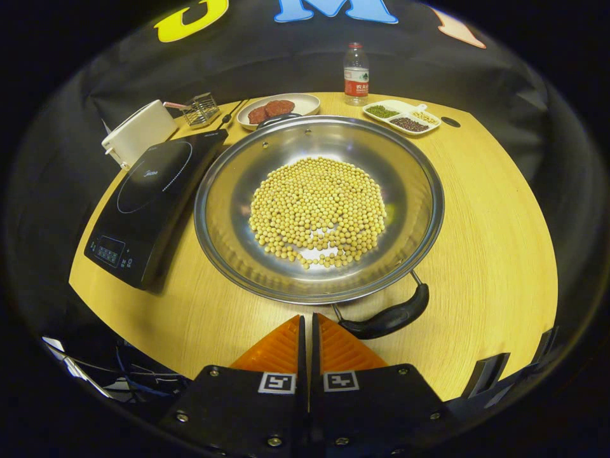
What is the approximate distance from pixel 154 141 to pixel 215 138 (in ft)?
0.933

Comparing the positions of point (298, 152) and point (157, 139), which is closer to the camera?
point (298, 152)

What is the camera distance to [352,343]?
0.318 feet

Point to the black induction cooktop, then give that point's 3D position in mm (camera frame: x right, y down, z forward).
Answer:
(150,191), at (-260, -75, 268)

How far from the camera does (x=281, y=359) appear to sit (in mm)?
83

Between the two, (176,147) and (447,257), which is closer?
(447,257)

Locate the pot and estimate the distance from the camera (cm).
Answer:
(226, 210), 22.9 cm

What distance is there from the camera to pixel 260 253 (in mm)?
217

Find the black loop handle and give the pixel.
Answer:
(389,318)

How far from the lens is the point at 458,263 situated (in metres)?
0.198

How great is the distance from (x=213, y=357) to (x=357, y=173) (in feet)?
1.049

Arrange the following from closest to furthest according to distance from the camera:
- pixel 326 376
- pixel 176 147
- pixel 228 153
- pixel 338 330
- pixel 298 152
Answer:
pixel 326 376 → pixel 338 330 → pixel 228 153 → pixel 298 152 → pixel 176 147

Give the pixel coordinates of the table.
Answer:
[487, 210]

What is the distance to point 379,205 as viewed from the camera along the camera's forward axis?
0.235 metres

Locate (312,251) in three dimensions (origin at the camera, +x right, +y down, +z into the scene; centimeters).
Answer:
(0.8, 2.8, 22.0)

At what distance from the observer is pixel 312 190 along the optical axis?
0.258m

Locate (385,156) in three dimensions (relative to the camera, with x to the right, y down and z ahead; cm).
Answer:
(10.4, -10.7, 23.6)

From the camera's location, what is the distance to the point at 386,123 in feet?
1.200

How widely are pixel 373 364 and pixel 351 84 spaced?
57.0 centimetres

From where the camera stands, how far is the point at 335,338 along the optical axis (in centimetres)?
10.5

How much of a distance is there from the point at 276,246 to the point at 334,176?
130 millimetres
